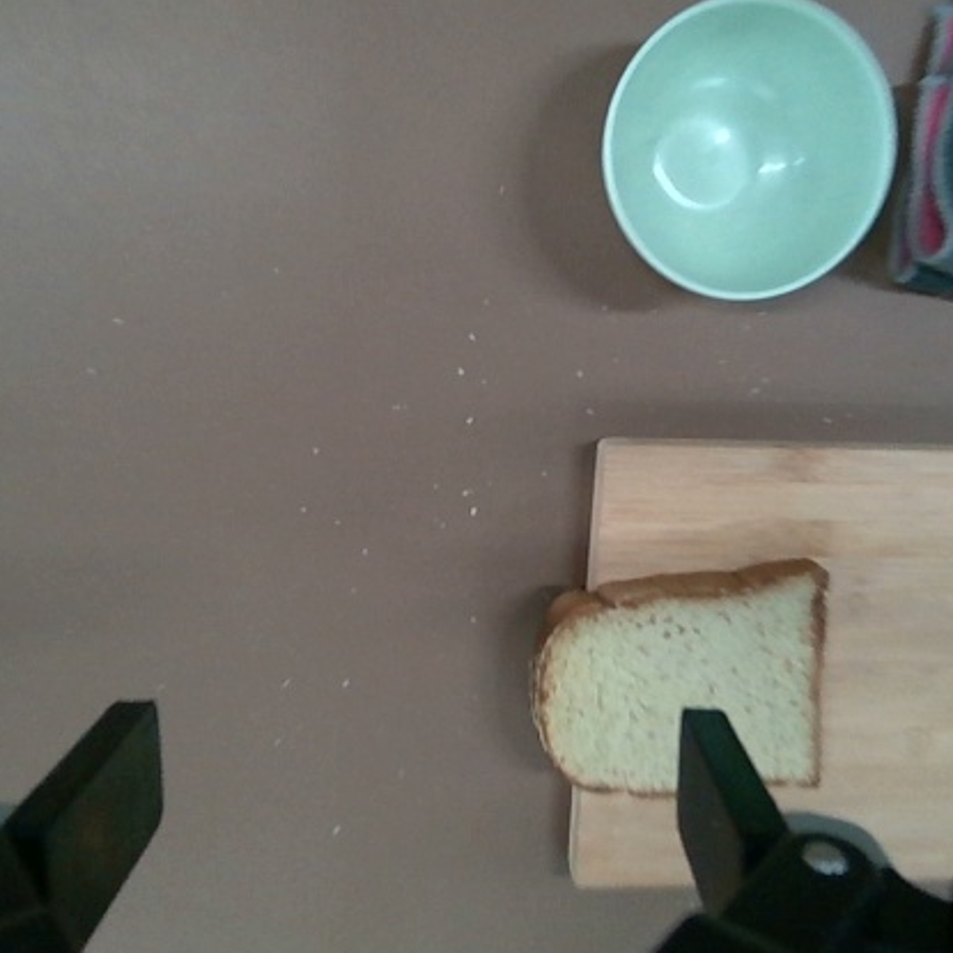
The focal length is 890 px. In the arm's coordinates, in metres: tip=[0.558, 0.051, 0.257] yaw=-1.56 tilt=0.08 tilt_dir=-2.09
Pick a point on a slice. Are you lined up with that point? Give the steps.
Slice: pixel (634, 653)
Where the gripper would land: (418, 444)
Error right in the image: about 0.099 m
Error up in the image: about -0.097 m
Image right, in the arm's axes = (cos(yaw), sin(yaw)) = (cos(-1.56), sin(-1.56)) = (0.011, -1.000)
Image up, in the arm's axes = (-sin(yaw), cos(yaw)) = (1.000, 0.011)
Move = error right * image right + error up * image up = 0.099 * (0.011, -1.000) + (-0.097) * (1.000, 0.011) = (-0.096, -0.100) m
Target = tip + move = (0.558, 0.051) + (-0.096, -0.100) = (0.462, -0.049) m
Length of the move = sqrt((-0.096)^2 + (-0.100)^2) = 0.139 m
Lined up (within 0.02 m)? 0.139 >= 0.02, so no
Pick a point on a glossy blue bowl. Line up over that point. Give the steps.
Glossy blue bowl: pixel (747, 136)
Where the gripper would land: (418, 444)
Error right in the image: about 0.149 m
Error up in the image: about 0.140 m
Image right, in the arm's axes = (cos(yaw), sin(yaw)) = (cos(-1.56), sin(-1.56)) = (0.011, -1.000)
Image up, in the arm's axes = (-sin(yaw), cos(yaw)) = (1.000, 0.011)
Move = error right * image right + error up * image up = 0.149 * (0.011, -1.000) + 0.140 * (1.000, 0.011) = (0.142, -0.147) m
Target = tip + move = (0.558, 0.051) + (0.142, -0.147) = (0.700, -0.096) m
Length of the move = sqrt(0.142^2 + (-0.147)^2) = 0.204 m
Already lined up (within 0.02 m)? 0.204 >= 0.02, so no
